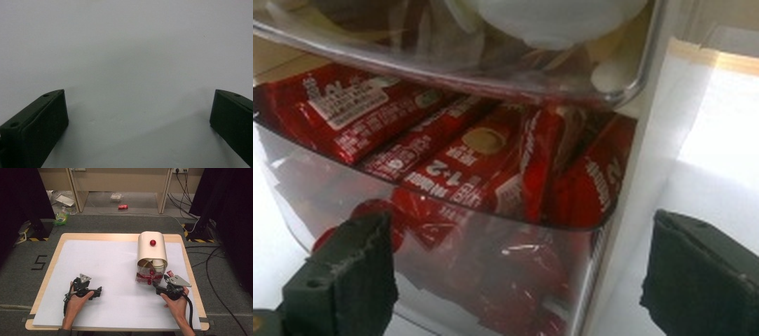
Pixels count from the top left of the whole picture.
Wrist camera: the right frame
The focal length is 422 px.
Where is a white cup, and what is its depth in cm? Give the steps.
Location: (547, 0)
Opposite edges: (477, 13), (638, 13)
Apparent size = 638 - 477 = 161 px
Physical size ≈ 2.8 cm
Depth = focal length * physical size / apparent size = 422 * 2.8 / 161 = 7.3 cm
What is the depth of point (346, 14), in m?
0.086
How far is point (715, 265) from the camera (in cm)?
7.5
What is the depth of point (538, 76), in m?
0.079
